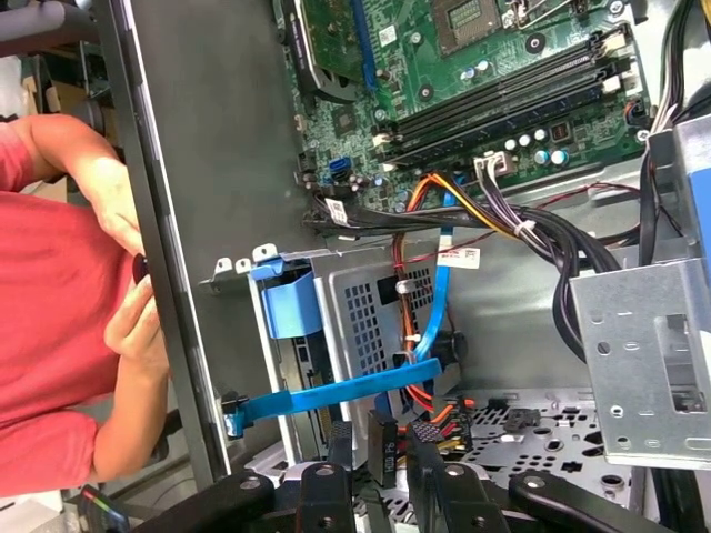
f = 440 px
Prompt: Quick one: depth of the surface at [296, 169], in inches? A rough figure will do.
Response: The camera is 15 inches from the surface at [296, 169].

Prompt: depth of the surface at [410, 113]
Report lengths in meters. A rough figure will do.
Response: Roughly 0.32 meters from the viewpoint.

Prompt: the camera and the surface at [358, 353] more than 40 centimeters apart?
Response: No.

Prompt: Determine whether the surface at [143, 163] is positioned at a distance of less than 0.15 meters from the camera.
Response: No.

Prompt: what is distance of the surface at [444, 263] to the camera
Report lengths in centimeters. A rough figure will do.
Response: 27 centimeters from the camera.

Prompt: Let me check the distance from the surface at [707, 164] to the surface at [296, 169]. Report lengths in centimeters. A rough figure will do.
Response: Close to 30 centimeters.

